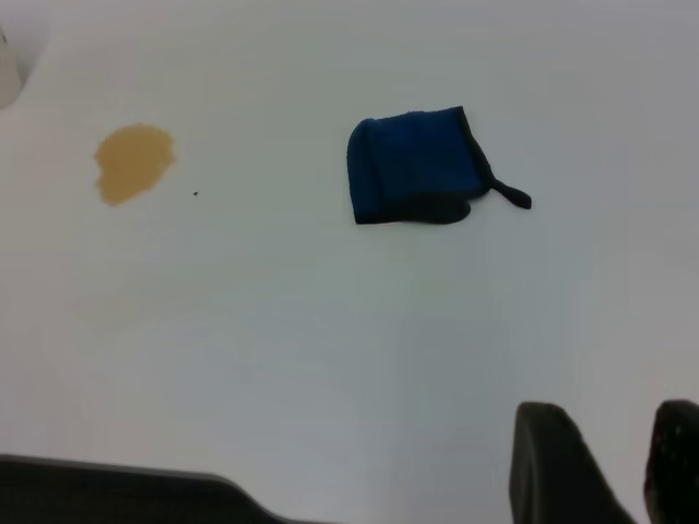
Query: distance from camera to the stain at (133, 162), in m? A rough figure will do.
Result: 0.62 m.
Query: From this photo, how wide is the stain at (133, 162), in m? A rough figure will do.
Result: 0.08 m.
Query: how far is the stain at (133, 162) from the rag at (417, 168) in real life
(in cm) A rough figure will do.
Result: 26 cm.
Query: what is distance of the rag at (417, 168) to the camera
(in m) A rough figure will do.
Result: 0.60 m.
